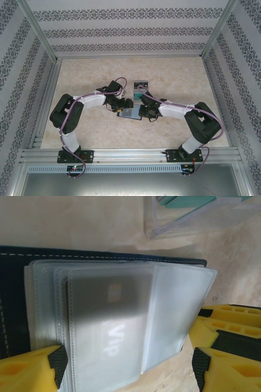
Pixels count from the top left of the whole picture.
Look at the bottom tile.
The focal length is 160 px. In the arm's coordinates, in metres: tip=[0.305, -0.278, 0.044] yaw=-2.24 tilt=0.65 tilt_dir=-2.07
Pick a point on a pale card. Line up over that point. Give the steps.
Pale card: at (108, 298)
Going straight down, the gripper lands at: (114, 340)
Gap right in the picture ~ -0.004 m
Gap up in the picture ~ 0.030 m
Picture right, in the arm's axes = (cos(yaw), sin(yaw)) = (cos(-2.24), sin(-2.24)) = (-0.620, -0.784)
Picture up, in the arm's axes = (-sin(yaw), cos(yaw)) = (0.784, -0.620)
Move = gap right * picture right + gap up * picture up = -0.004 * (-0.620, -0.784) + 0.030 * (0.784, -0.620) = (0.026, -0.015) m
New position = tip + move = (0.305, -0.278) + (0.026, -0.015) = (0.331, -0.293) m
Length of the move = sqrt(0.026**2 + (-0.015)**2) = 0.030 m
Lined up before the move (within 0.02 m)? 0.030 >= 0.02, so no
